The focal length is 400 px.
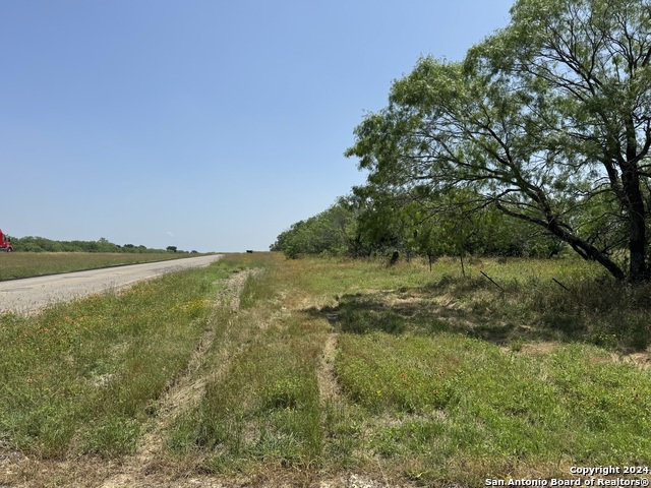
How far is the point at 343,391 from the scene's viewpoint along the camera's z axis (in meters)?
5.71

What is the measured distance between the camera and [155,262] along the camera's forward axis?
4816 cm

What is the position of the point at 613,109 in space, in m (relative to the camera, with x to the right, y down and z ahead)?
(7.07, -3.30, 9.70)

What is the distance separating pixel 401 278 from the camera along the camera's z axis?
2277 cm

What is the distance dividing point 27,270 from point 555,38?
32.7 metres

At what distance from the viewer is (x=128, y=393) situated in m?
5.17

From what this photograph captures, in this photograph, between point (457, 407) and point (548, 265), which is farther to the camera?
point (548, 265)

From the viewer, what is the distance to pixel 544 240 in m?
15.8

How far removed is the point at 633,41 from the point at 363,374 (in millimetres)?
12840

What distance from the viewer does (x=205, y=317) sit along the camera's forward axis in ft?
36.2

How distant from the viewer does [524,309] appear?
37.6 feet

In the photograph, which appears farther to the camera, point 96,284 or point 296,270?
point 296,270

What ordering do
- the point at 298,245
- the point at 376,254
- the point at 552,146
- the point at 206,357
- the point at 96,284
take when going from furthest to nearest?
the point at 298,245
the point at 376,254
the point at 96,284
the point at 552,146
the point at 206,357

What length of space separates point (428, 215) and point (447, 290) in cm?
362

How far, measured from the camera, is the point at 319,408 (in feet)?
16.3

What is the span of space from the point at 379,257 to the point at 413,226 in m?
20.4

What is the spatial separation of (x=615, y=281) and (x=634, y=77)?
5.76 metres

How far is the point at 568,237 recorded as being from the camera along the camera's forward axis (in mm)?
12820

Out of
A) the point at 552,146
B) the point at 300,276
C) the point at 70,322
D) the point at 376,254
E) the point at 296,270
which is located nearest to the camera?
the point at 70,322

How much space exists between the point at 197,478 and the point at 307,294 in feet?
46.2

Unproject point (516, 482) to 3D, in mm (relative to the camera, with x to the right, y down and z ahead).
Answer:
(1638, 2048, 3400)

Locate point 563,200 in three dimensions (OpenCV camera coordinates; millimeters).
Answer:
(7105, -1293, 11844)

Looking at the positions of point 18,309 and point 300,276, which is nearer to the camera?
point 18,309
